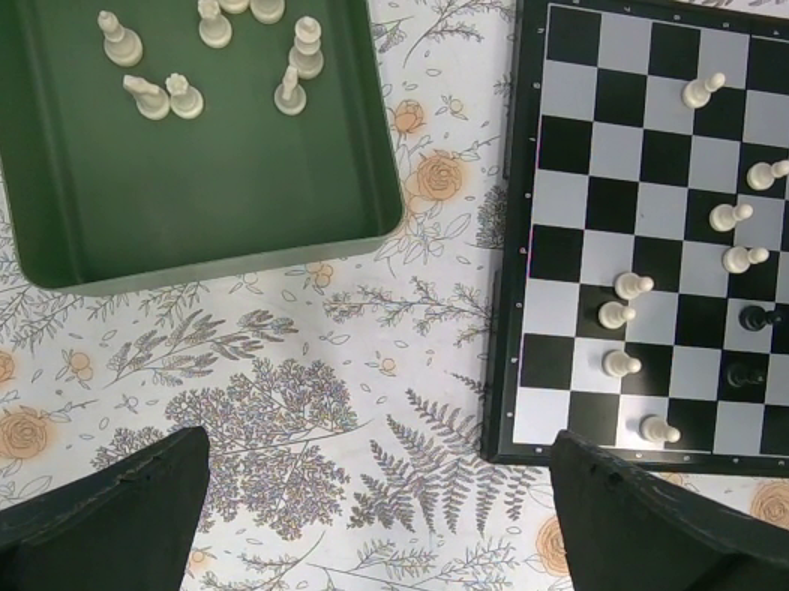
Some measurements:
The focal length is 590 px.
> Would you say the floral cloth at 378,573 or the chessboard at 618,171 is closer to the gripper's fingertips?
The floral cloth
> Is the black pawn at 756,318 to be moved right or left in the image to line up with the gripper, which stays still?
Left
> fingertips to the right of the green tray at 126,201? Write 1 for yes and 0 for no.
1
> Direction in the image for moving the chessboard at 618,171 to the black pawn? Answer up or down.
Down
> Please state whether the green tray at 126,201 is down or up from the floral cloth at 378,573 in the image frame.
Up
